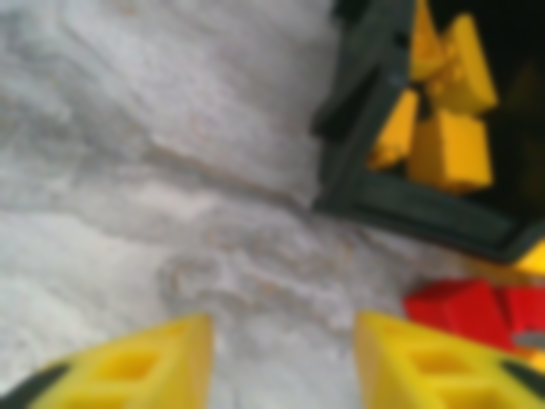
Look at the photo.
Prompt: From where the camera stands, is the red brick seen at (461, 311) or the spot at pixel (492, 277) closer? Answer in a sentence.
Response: The red brick seen at (461, 311) is in front.

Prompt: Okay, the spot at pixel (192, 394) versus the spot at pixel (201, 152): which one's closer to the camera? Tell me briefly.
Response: Going with the spot at pixel (192, 394).

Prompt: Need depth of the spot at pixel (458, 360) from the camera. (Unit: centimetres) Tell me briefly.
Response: About 6.6 centimetres from the camera.

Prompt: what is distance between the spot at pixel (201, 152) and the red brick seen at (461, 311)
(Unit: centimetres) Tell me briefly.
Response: Estimated: 15.1 centimetres.

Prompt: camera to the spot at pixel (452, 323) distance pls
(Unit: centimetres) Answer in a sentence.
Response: The spot at pixel (452, 323) sits about 15.9 centimetres away.

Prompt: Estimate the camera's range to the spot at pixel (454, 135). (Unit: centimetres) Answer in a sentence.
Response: The spot at pixel (454, 135) sits about 18.3 centimetres away.

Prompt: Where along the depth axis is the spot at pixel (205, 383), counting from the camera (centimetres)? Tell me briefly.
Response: Estimated at 8.6 centimetres.

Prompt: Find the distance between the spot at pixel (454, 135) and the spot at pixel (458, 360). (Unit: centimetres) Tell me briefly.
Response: ~15.0 centimetres

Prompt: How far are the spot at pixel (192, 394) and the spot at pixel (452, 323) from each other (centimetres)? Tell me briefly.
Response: Just about 13.4 centimetres.

